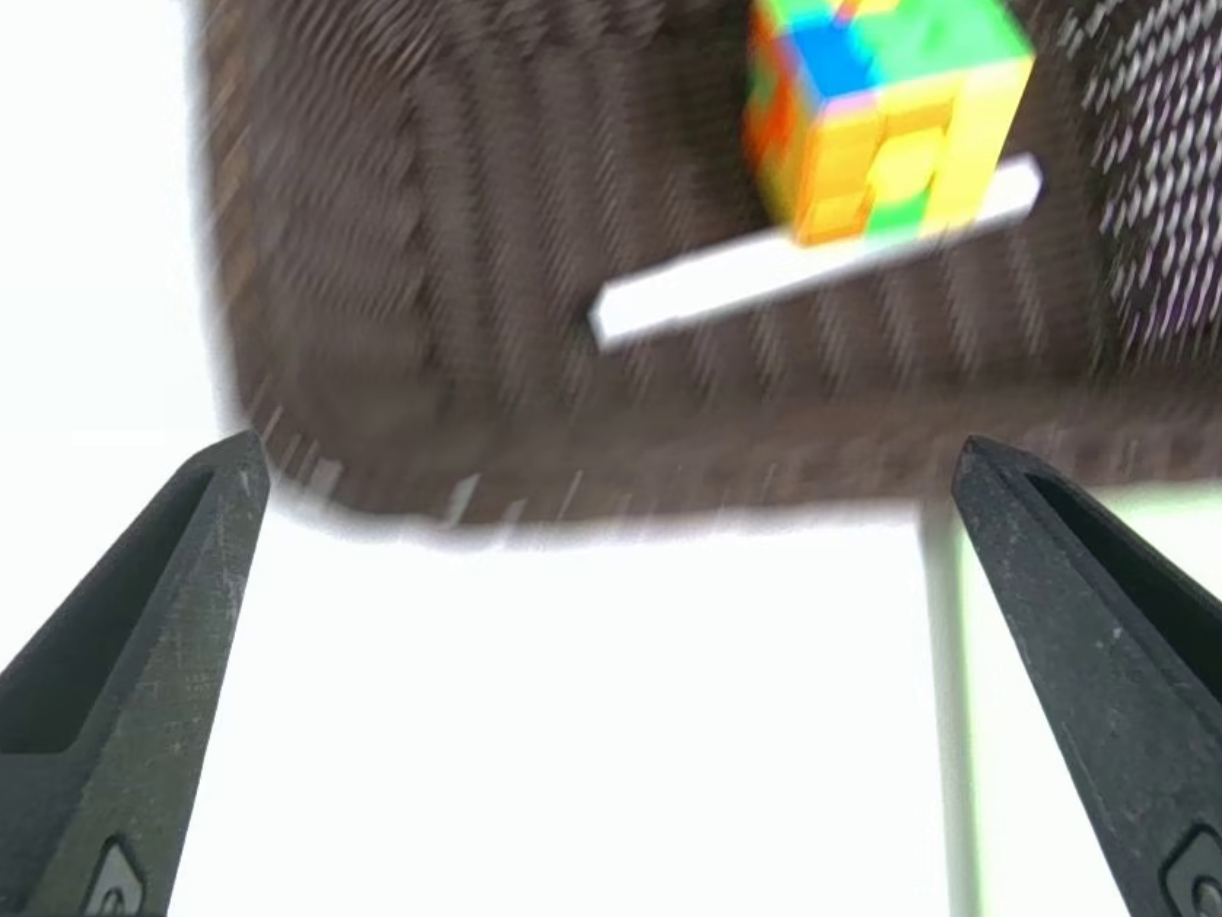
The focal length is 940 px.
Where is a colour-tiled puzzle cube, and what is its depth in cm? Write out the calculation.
Position in the image: (891, 48)
Edge pixels: (748, 104), (1018, 104)
Apparent size = 1018 − 748 = 270 px
Physical size ≈ 8.0 cm
Distance = focal length × physical size ÷ apparent size = 940 × 8.0 ÷ 270 = 27.9 cm
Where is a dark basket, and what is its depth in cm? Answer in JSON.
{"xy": [476, 158], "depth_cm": 32.2}
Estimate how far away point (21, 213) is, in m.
0.332
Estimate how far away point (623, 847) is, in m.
0.304
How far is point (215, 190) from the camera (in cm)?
22.6
